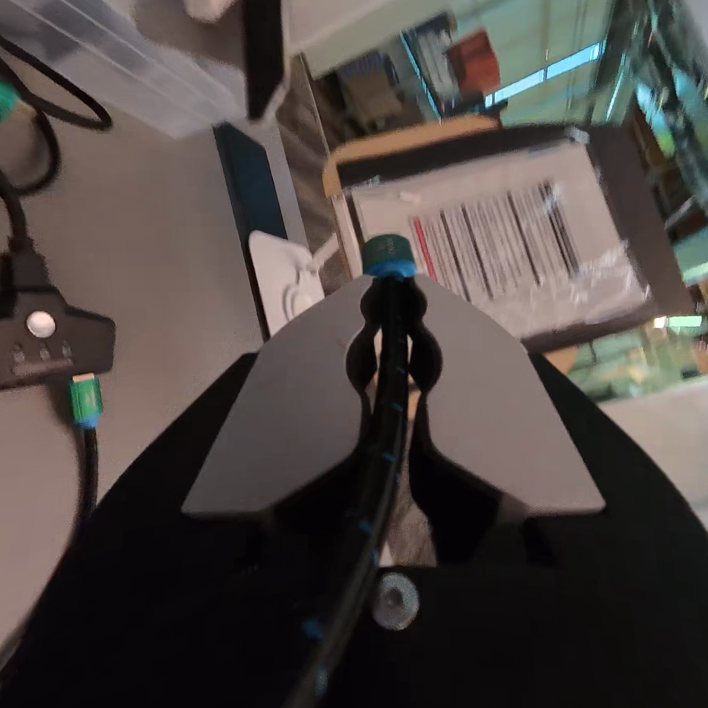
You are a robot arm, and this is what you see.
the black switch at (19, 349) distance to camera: 27.2 cm
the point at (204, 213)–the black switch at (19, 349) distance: 26.5 cm
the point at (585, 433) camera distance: 7.4 cm
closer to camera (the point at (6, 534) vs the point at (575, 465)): the point at (575, 465)
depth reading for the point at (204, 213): 48.4 cm
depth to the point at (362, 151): 49.0 cm
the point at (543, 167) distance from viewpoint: 46.2 cm
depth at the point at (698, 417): 327.8 cm
